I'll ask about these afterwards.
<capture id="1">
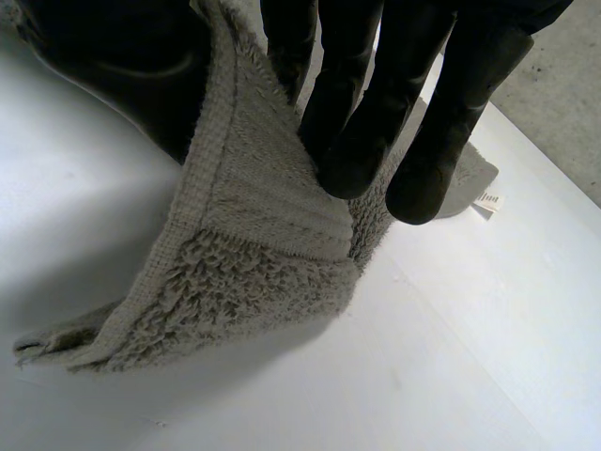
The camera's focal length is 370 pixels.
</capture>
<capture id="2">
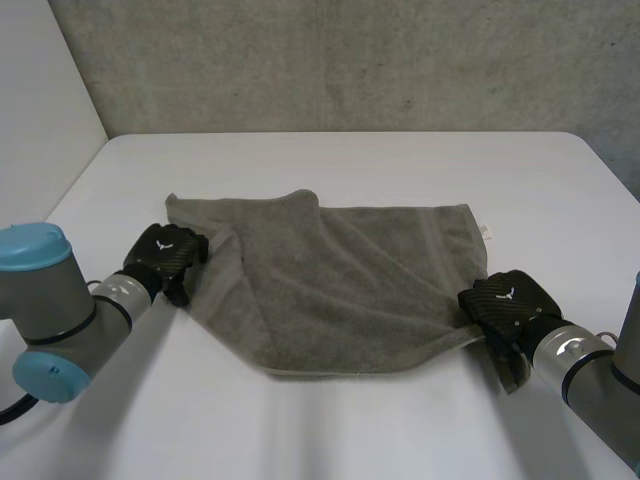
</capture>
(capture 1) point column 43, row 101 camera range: 150 mm
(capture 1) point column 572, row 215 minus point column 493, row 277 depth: 202 mm
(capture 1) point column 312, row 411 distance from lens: 129 mm
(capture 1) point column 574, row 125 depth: 567 mm
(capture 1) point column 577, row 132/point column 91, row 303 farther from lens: point column 577, row 132
